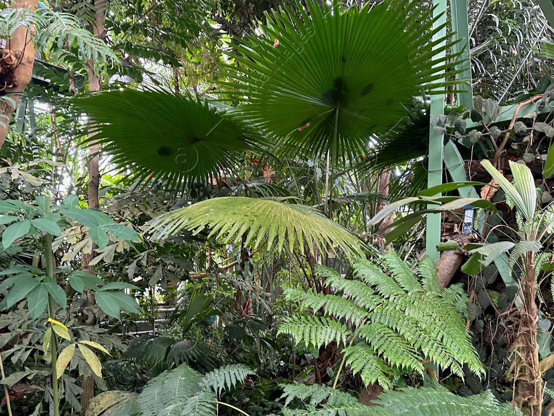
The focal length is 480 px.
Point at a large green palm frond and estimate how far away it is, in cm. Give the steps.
Pixel: (337, 73)
Edge pixels: (232, 94), (444, 47)
Size in pixels = sqrt((444 - 232)^2 + (94 - 47)^2) = 217 px
Actual size ≈ 106.5 cm
Depth = focal length * actual size / size in pixels = 480 * 106.5 / 217 = 235.6 cm
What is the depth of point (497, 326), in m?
2.522
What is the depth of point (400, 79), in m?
2.400
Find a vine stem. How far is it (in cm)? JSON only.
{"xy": [6, 392], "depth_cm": 232.3}
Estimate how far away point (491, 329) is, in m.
2.570
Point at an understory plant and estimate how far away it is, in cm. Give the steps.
Pixel: (385, 320)
Edge pixels: (287, 298), (468, 334)
Size in pixels = sqrt((468 - 287)^2 + (334 - 298)^2) = 185 px
Actual size ≈ 74.0 cm
Depth = focal length * actual size / size in pixels = 480 * 74.0 / 185 = 192.0 cm
